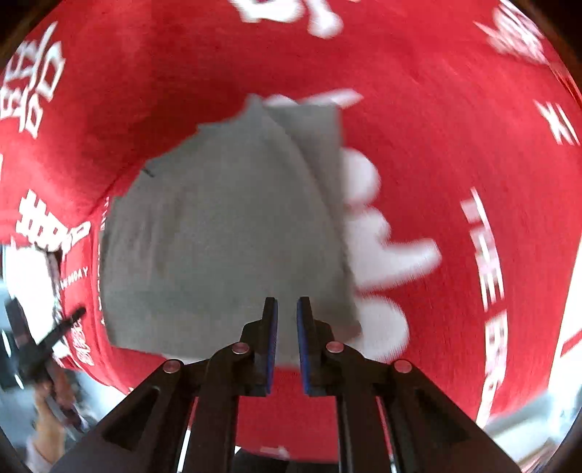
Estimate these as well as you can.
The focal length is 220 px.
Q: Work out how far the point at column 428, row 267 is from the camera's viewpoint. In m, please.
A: I'd estimate 0.165 meters.
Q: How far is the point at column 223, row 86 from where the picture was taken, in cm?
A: About 23.0 centimeters from the camera.
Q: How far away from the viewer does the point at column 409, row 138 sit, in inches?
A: It's about 7.1 inches away.
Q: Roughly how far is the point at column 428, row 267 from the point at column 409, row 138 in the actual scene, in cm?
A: I get 12.8 centimeters.
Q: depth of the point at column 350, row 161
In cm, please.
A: Estimated at 19.5 centimeters.
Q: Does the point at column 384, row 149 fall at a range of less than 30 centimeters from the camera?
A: Yep
